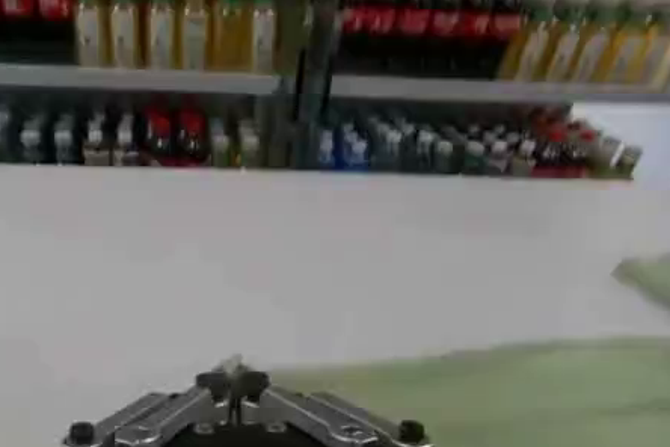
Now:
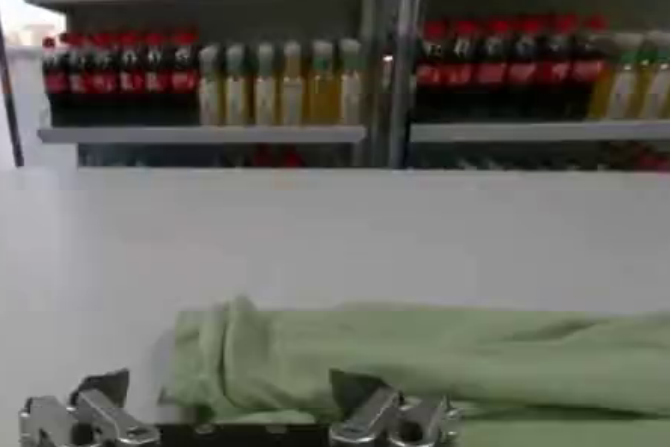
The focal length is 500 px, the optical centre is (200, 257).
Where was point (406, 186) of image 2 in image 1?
[396, 211]
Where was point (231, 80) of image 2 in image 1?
[118, 9]
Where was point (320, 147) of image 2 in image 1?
[222, 94]
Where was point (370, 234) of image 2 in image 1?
[397, 340]
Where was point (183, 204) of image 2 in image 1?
[71, 260]
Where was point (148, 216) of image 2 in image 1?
[10, 299]
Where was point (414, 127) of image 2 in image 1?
[334, 80]
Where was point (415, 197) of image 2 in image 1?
[418, 236]
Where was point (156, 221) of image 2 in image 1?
[24, 314]
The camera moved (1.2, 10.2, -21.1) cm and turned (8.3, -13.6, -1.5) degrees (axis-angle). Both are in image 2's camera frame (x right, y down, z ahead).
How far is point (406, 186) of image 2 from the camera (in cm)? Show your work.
In image 1: (396, 211)
Lens distortion: small
With the camera's turn undone = (396, 211) rotated by (-8.3, 13.6, 1.5) degrees = (550, 290)
Shift in x = 550 - 406 = 144 px
Pixels from centre = 550 - 200 = 350 px
Depth = (focal length * move right - pixels from centre * move ahead) / shift = (500 * 1.2 - 350 * (-21.1)) / 144 = (600 - (-7385)) / 144 = 7985 / 144 = 55.5 cm
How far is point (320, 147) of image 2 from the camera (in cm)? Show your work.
In image 1: (222, 94)
Lens distortion: small
With the camera's turn undone = (222, 94) rotated by (-8.3, 13.6, 1.5) degrees = (345, 169)
Shift in x = 345 - 320 = 25 px
Pixels from centre = 345 - 200 = 145 px
Depth = (focal length * move right - pixels from centre * move ahead) / shift = (500 * 1.2 - 145 * (-21.1)) / 25 = (600 - (-3059.5)) / 25 = 3659.5 / 25 = 146.4 cm
